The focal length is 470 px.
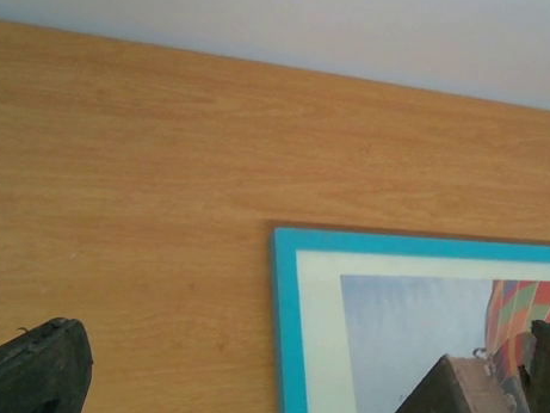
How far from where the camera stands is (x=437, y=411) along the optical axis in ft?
1.397

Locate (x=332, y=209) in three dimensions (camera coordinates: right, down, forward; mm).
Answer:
(62, 3, 497)

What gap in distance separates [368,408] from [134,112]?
35.7 cm

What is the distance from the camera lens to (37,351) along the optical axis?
82 mm

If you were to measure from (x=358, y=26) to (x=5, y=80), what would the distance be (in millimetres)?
374

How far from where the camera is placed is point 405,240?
49.7cm

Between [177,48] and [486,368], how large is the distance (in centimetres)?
47.9

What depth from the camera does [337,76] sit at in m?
0.590

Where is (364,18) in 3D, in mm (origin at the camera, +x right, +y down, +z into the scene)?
(103, -216, 521)

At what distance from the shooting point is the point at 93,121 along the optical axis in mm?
458

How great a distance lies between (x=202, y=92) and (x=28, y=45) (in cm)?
17.7

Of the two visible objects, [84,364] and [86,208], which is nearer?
[84,364]

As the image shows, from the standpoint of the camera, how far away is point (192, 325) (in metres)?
0.403

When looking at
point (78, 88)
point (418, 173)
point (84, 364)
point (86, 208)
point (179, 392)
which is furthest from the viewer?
point (418, 173)

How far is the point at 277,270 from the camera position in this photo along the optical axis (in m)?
0.440

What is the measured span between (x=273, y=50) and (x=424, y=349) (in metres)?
0.371

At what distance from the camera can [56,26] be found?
498 mm

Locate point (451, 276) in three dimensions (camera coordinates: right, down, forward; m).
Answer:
(0.191, 0.075, 0.497)

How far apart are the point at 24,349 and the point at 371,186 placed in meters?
0.473

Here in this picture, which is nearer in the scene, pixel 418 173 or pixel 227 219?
pixel 227 219

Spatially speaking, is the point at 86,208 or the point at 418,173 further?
the point at 418,173

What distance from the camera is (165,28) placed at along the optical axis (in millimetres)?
513

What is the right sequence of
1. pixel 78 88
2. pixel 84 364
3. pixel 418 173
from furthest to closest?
pixel 418 173
pixel 78 88
pixel 84 364
